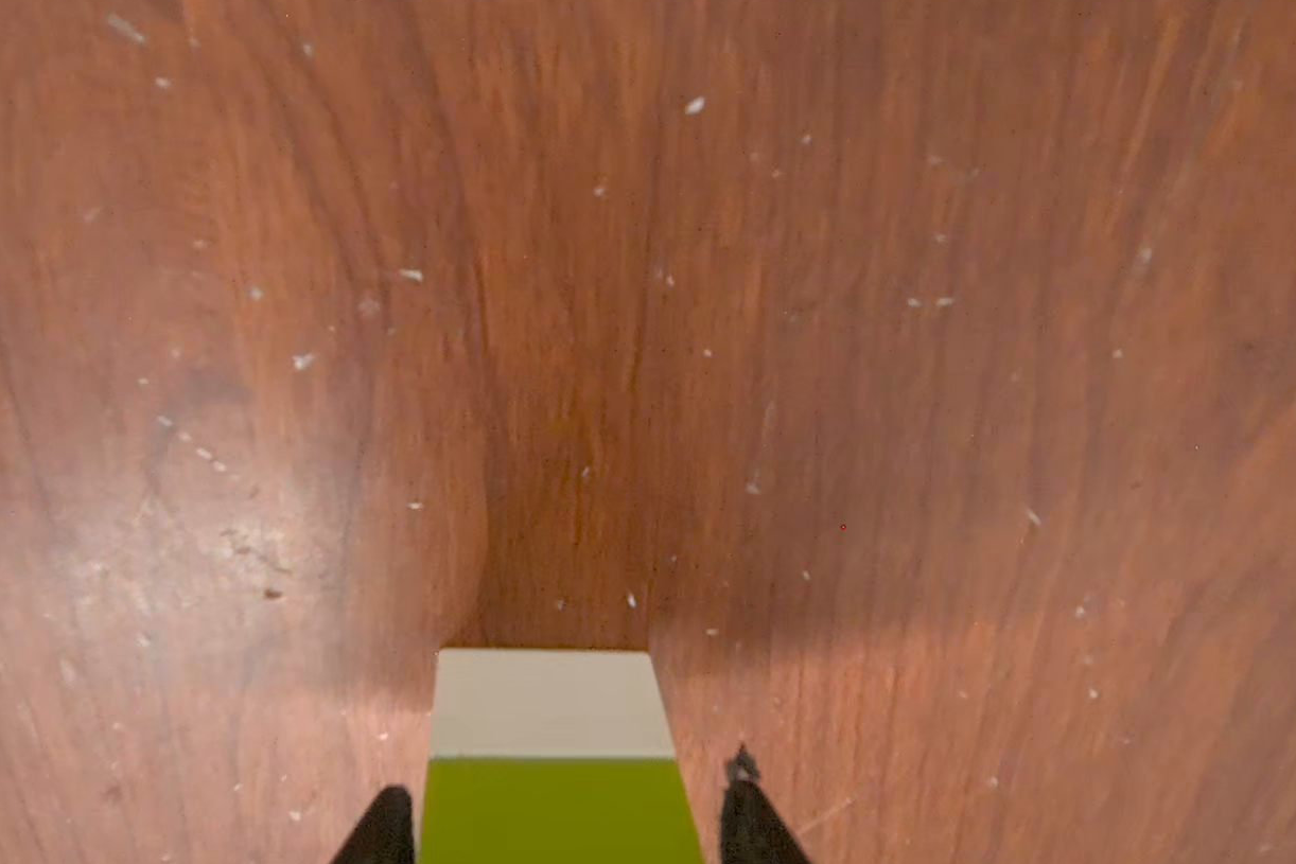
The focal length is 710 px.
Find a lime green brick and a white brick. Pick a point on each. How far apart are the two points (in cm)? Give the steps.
Lime green brick: at (559, 833), depth ≈ 8.0 cm
White brick: at (548, 701), depth ≈ 10.1 cm
Difference across the image ≈ 0.7 cm
Depth difference = 10.1 − 8.0 = 2.1 cm
Total distance = √(difference across the image² + depth difference²) = √(0.7² + 2.1²) = 2.2 cm
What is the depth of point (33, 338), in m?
0.094
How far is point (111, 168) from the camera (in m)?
0.087
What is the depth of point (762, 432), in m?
0.106
